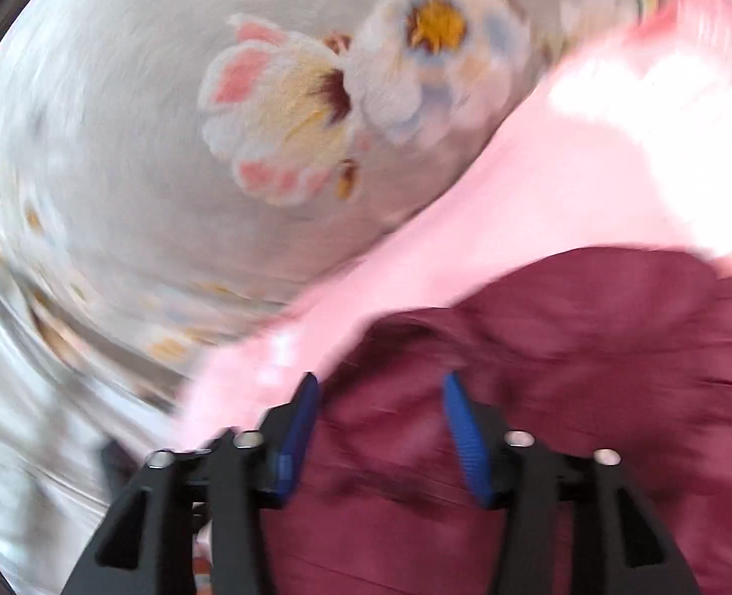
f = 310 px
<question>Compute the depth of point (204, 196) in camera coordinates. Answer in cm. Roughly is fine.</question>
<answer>31 cm</answer>
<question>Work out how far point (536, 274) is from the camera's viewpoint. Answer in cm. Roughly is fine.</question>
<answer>17 cm</answer>
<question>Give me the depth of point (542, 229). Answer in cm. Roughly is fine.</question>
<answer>20 cm</answer>
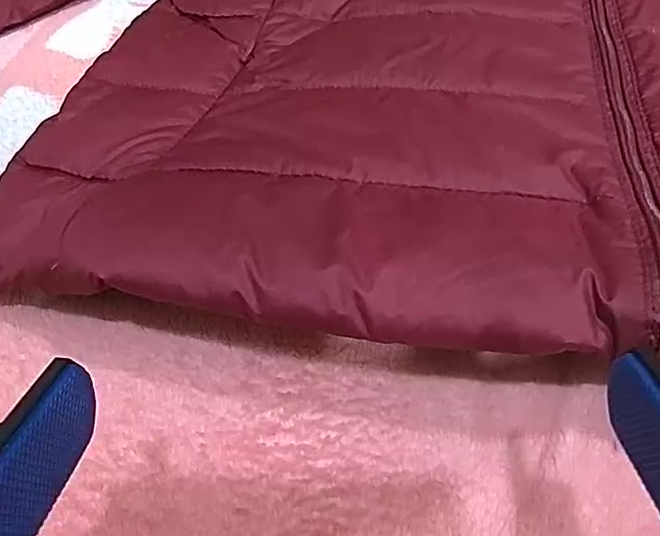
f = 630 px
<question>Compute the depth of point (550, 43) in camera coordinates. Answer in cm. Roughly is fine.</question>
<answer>26 cm</answer>
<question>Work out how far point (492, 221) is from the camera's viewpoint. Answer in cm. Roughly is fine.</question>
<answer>18 cm</answer>
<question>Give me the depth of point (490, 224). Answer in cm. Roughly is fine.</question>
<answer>18 cm</answer>
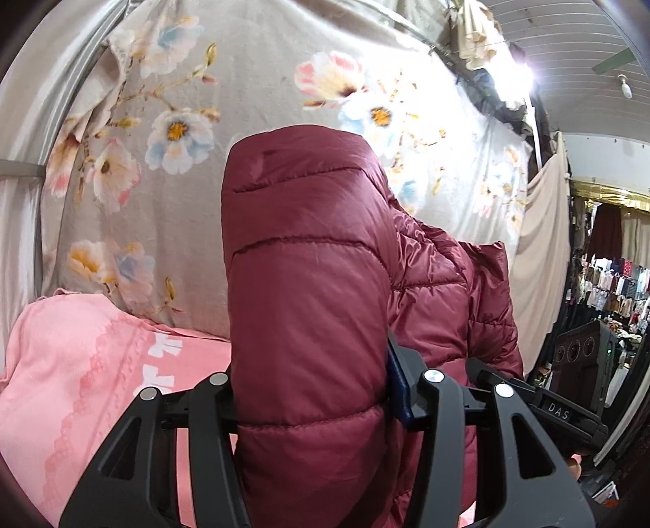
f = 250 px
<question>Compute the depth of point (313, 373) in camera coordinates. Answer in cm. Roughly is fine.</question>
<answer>7 cm</answer>
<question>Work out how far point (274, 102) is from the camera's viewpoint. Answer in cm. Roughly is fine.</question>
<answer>50 cm</answer>
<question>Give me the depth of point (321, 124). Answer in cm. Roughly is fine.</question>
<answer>56 cm</answer>
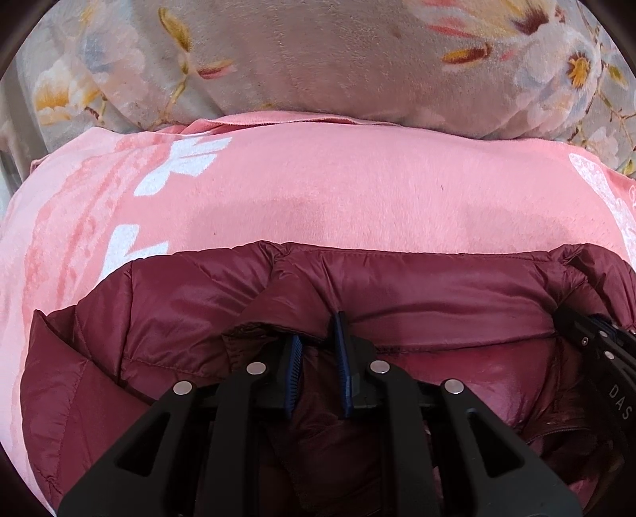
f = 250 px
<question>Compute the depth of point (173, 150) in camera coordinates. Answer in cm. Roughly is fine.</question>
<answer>23 cm</answer>
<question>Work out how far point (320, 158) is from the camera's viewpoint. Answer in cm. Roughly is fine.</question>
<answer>20 cm</answer>
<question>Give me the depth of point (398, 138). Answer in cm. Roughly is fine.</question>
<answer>22 cm</answer>
